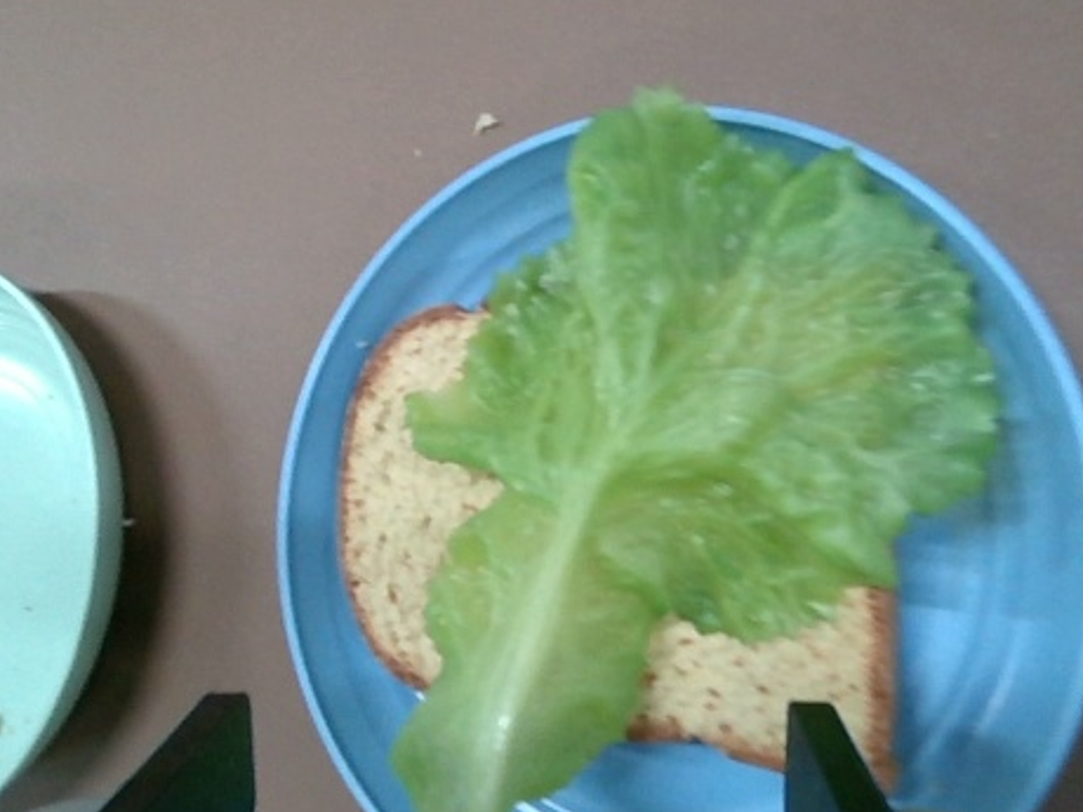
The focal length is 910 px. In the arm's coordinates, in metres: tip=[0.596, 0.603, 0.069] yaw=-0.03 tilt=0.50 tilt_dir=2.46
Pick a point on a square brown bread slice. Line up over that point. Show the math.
Square brown bread slice: at (394, 526)
Going straight down, the gripper lands at: (580, 702)
Error right in the image ≈ -0.058 m
Error up in the image ≈ 0.037 m
Image right, in the arm's axes = (cos(yaw), sin(yaw)) = (cos(-0.03), sin(-0.03)) = (1.000, -0.030)
Image up, in the arm's axes = (-sin(yaw), cos(yaw)) = (0.030, 1.000)
Move = error right × image right + error up × image up = -0.058 × (1.000, -0.030) + 0.037 × (0.030, 1.000) = (-0.057, 0.039) m
Goal = tip + move = (0.596, 0.603) + (-0.057, 0.039) = (0.539, 0.642) m
Distance to move = √((-0.057)² + 0.039²) = 0.069 m
Lined up before the move (within 0.02 m)? 0.069 ≥ 0.02, so no
